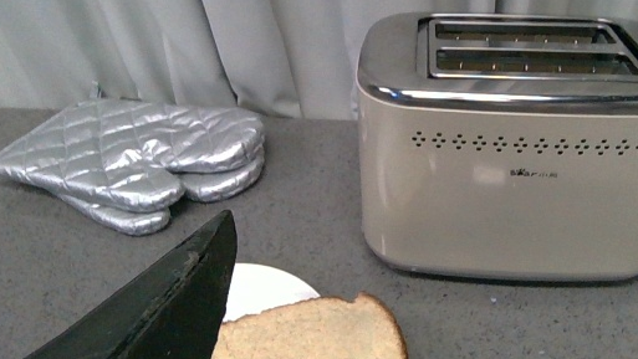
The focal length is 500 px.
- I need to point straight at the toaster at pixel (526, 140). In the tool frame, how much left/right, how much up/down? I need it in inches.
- Right: 3.2 in; down: 4.2 in.
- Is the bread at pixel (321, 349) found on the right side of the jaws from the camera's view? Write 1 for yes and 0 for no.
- 0
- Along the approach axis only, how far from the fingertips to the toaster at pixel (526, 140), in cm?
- 19.5 cm.
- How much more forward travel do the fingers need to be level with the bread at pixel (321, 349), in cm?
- 12.8 cm.
